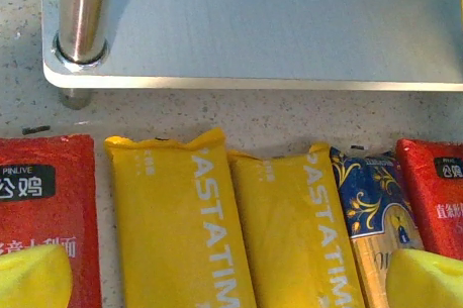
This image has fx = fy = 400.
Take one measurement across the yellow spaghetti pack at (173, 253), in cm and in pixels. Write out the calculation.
Actual span ≈ 7.9 cm
Endpoints: (121, 260), (243, 245)
Span in pixels = √((243 - 121)² + (260 - 245)²) = 123 px
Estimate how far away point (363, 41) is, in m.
0.323
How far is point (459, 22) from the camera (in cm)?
38.8
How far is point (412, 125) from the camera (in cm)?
40.3
